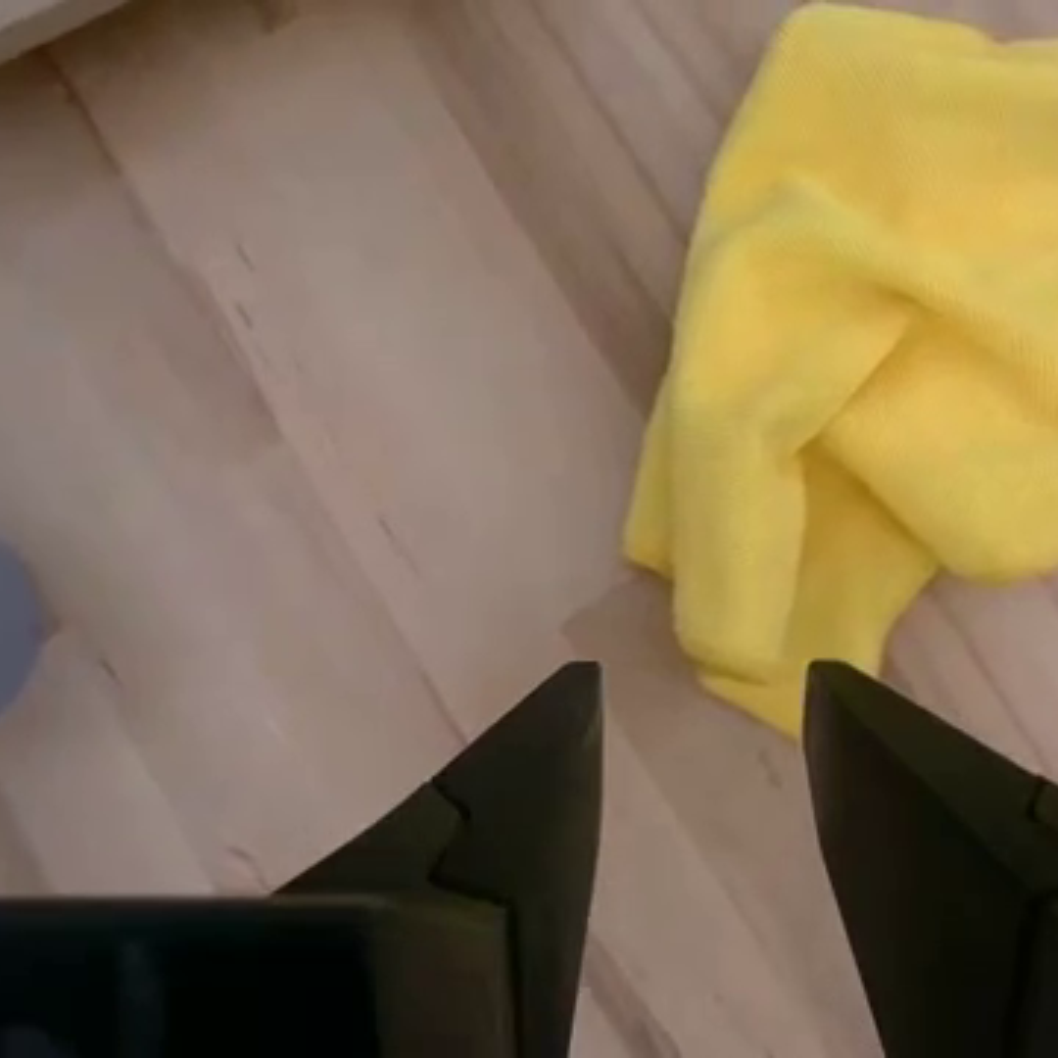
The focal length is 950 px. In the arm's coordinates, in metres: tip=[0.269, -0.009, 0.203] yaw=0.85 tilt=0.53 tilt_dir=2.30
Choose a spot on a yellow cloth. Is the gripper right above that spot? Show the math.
Yellow cloth: pixel (930, 351)
Going straight down, the gripper lands at: (611, 694)
Gap right in the picture ≈ 0.105 m
Gap up in the picture ≈ 0.115 m
Picture right, in the arm's axes = (cos(yaw), sin(yaw)) = (cos(0.85), sin(0.85)) = (0.660, 0.751)
Picture up, in the arm's axes = (-sin(yaw), cos(yaw)) = (-0.751, 0.660)
Move = gap right × picture right + gap up × picture up = 0.105 × (0.660, 0.751) + 0.115 × (-0.751, 0.660) = (-0.017, 0.155) m
New position = tip + move = (0.269, -0.009) + (-0.017, 0.155) = (0.252, 0.146) m
Length of the move = √((-0.017)² + 0.155²) = 0.156 m
Lined up (within 0.02 m)? 0.156 ≥ 0.02, so no
